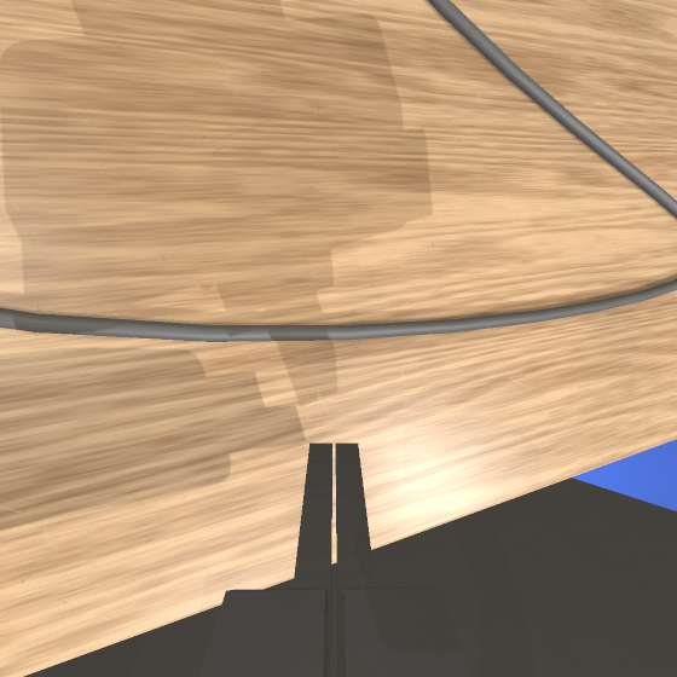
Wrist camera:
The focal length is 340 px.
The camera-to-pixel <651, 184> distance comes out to 17.7 cm.
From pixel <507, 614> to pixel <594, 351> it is 52.5 cm.
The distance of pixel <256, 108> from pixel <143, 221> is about 5.9 cm.
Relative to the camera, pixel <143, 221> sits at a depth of 10.9 cm.
